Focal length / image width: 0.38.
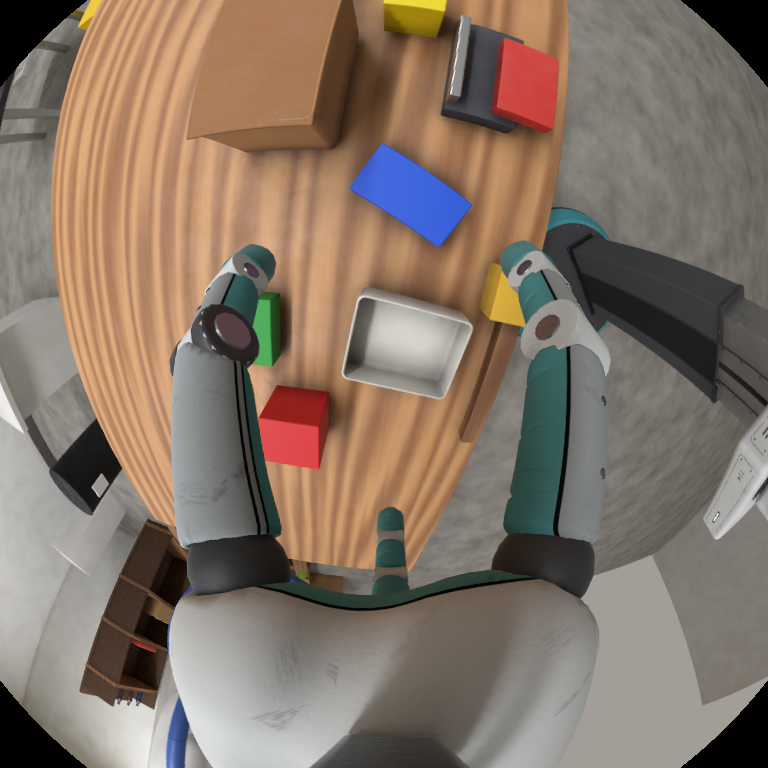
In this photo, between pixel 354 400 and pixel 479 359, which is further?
pixel 354 400

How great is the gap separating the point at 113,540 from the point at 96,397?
5.013 meters

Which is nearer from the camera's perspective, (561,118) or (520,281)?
(520,281)

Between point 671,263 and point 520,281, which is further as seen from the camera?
point 671,263

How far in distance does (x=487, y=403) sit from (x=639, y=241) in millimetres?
1507

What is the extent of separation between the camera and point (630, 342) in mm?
1287

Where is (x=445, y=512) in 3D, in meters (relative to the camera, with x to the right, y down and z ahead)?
(0.469, 0.980, 2.051)

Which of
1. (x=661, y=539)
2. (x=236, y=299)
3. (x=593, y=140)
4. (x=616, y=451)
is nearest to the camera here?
(x=236, y=299)

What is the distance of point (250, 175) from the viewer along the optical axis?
0.290m

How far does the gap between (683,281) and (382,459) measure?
2.666 feet

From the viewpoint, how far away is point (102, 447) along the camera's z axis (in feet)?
4.899

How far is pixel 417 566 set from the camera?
8.568ft

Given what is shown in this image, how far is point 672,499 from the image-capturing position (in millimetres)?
2384

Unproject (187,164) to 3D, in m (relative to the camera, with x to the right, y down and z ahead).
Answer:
(-0.283, -0.316, 0.267)

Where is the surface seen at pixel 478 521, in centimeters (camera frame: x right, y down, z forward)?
(77.8, 113.2, 214.1)

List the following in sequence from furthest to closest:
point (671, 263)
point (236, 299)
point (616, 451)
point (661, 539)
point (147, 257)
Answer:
point (661, 539)
point (616, 451)
point (671, 263)
point (147, 257)
point (236, 299)

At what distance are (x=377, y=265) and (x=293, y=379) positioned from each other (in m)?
0.222

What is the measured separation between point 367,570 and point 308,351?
3033 mm

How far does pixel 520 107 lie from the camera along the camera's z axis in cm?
19.9

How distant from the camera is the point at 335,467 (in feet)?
1.840

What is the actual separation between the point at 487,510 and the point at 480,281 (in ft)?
7.037

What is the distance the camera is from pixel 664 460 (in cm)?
189.1

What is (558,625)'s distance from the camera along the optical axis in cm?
2.2
